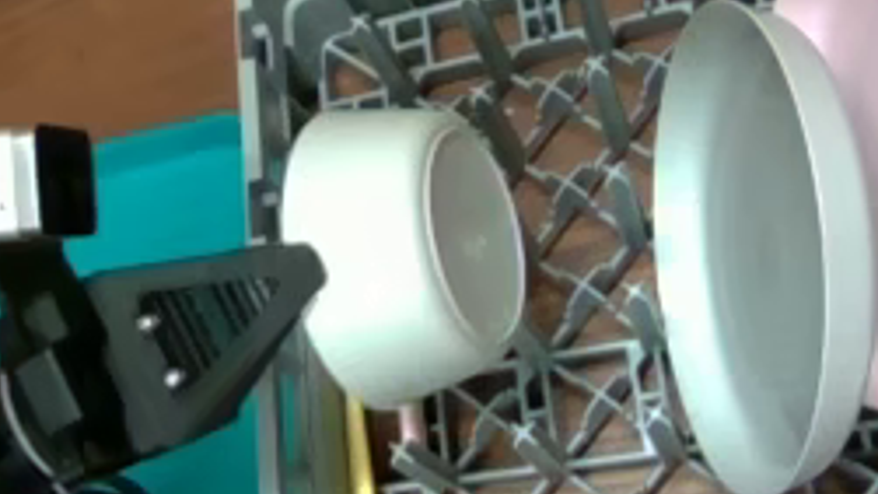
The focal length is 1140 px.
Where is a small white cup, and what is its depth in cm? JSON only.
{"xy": [397, 190], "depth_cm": 39.6}
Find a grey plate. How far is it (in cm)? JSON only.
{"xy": [764, 187], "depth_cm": 43.1}
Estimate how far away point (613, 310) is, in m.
0.52
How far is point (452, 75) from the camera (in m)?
0.61
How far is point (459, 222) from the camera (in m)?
0.42
